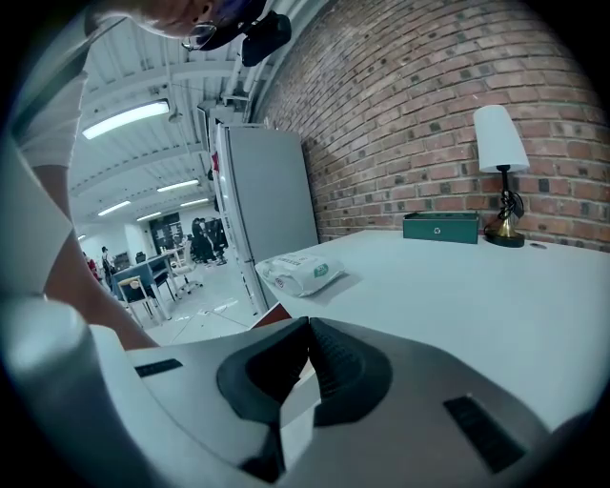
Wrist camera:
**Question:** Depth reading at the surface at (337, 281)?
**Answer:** 28.4 centimeters

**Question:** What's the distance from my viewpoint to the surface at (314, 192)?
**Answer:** 111.2 centimeters

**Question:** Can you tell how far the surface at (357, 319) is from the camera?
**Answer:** 17.3 centimeters

